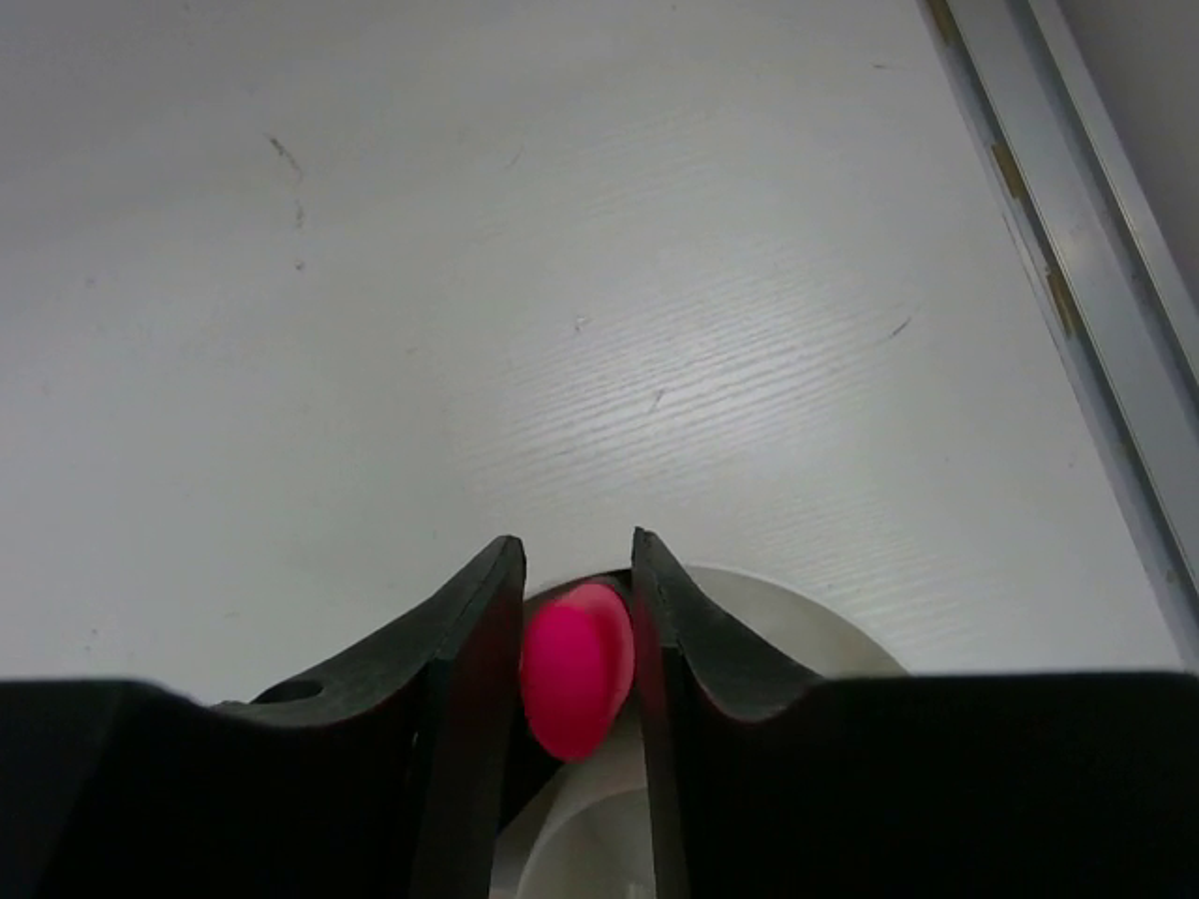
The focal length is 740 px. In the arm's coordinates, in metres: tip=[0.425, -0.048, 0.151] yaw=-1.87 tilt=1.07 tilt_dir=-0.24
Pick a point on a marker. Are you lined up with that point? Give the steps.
Marker: pixel (576, 667)
Going straight down, the gripper lands at: (627, 572)
Error right in the picture ≈ 0.001 m
Error up in the picture ≈ -0.023 m
Picture right, in the arm's axes = (cos(yaw), sin(yaw)) = (cos(-1.87), sin(-1.87)) = (-0.295, -0.956)
Picture up, in the arm's axes = (-sin(yaw), cos(yaw)) = (0.956, -0.295)
Move = error right × picture right + error up × picture up = 0.001 × (-0.295, -0.956) + (-0.023) × (0.956, -0.295) = (-0.022, 0.006) m
Target = tip + move = (0.425, -0.048) + (-0.022, 0.006) = (0.403, -0.042) m
Distance to move = √((-0.022)² + 0.006²) = 0.023 m
Lined up (within 0.02 m)? 0.023 ≥ 0.02, so no
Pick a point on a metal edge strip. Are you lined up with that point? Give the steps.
Metal edge strip: pixel (1050, 244)
Going straight down, the gripper lands at: (627, 572)
Error right in the picture ≈ 0.164 m
Error up in the picture ≈ 0.123 m
Picture right, in the arm's axes = (cos(yaw), sin(yaw)) = (cos(-1.87), sin(-1.87)) = (-0.295, -0.956)
Picture up, in the arm's axes = (-sin(yaw), cos(yaw)) = (0.956, -0.295)
Move = error right × picture right + error up × picture up = 0.164 × (-0.295, -0.956) + 0.123 × (0.956, -0.295) = (0.069, -0.193) m
Target = tip + move = (0.425, -0.048) + (0.069, -0.193) = (0.494, -0.241) m
Distance to move = √(0.069² + (-0.193)²) = 0.205 m
Lined up (within 0.02 m)? 0.205 ≥ 0.02, so no
